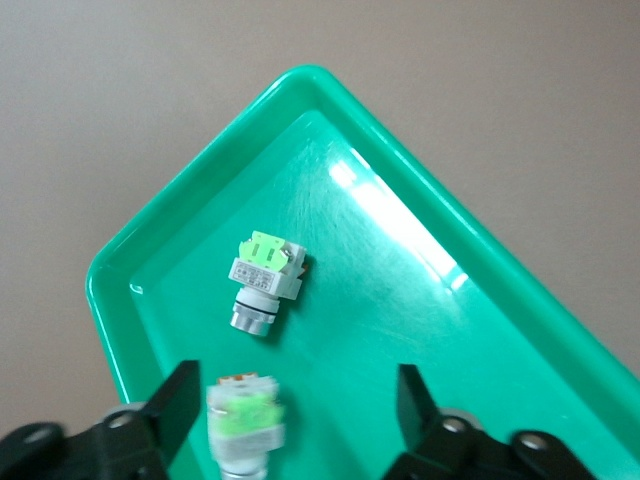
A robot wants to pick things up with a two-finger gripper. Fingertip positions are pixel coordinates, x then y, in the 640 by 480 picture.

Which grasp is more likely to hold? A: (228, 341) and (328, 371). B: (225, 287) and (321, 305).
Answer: B

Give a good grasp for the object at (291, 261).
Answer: [[252, 347], [276, 226]]

